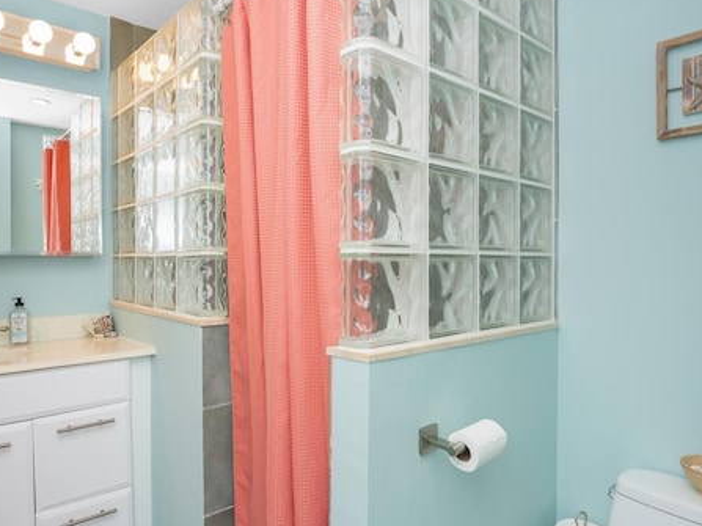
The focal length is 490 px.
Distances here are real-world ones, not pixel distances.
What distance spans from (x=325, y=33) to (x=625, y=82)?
34.2 inches

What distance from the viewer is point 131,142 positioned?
2.13 meters

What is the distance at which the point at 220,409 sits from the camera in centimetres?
156

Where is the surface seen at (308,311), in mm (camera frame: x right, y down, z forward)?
(-112, 128, 1281)

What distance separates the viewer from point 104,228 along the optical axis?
2257 millimetres

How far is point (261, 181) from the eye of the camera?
1432mm

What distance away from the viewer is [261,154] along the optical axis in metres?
1.43

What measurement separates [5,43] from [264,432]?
1871 mm

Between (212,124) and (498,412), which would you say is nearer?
(498,412)

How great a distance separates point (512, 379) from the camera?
1408 millimetres

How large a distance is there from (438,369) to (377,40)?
75 cm

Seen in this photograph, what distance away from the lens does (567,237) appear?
1.59 meters

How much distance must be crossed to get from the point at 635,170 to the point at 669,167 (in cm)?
8

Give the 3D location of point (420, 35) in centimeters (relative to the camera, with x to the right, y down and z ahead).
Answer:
(16, -53, 120)

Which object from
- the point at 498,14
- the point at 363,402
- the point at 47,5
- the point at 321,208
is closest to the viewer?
the point at 363,402

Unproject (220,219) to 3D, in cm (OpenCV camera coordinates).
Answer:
(-44, -15, 167)

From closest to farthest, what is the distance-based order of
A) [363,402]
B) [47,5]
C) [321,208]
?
[363,402]
[321,208]
[47,5]

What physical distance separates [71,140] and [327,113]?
153 centimetres

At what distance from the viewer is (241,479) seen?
155cm

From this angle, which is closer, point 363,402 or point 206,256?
point 363,402

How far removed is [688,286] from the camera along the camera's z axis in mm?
1343

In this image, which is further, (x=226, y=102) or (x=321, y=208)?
(x=226, y=102)

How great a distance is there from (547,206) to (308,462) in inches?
41.7
